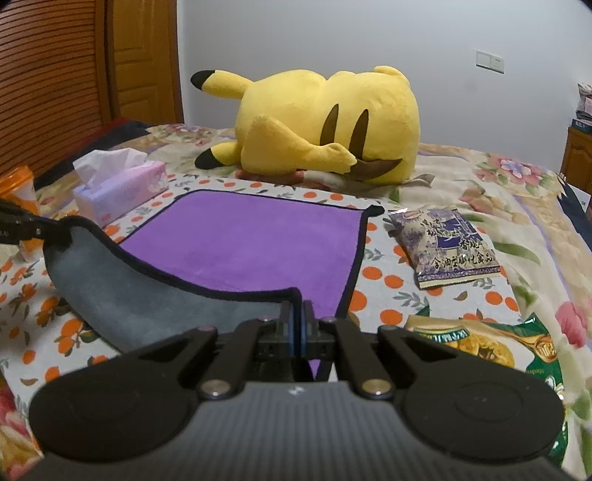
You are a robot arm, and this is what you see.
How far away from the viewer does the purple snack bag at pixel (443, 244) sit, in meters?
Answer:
roughly 0.262 m
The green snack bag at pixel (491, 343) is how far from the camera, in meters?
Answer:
roughly 0.141 m
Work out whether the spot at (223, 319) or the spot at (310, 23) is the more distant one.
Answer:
the spot at (310, 23)
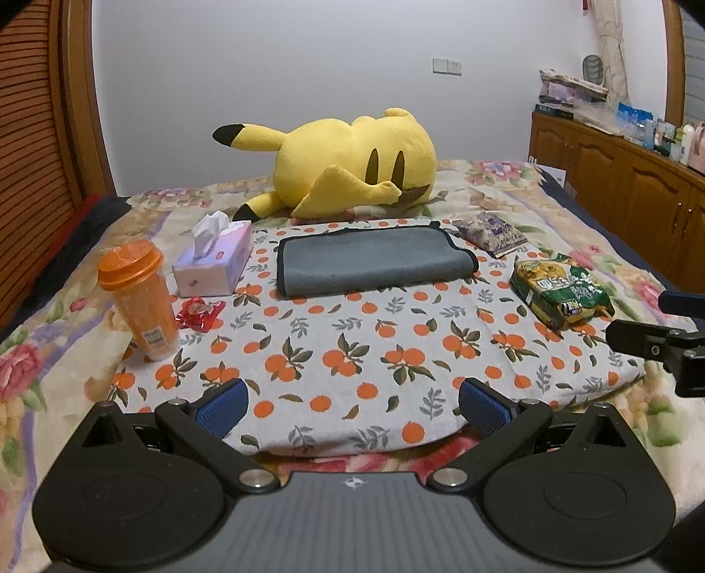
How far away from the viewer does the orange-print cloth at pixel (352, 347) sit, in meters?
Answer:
roughly 0.368 m
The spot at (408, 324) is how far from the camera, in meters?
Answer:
roughly 0.398 m
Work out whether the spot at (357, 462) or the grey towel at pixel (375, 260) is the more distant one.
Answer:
the grey towel at pixel (375, 260)
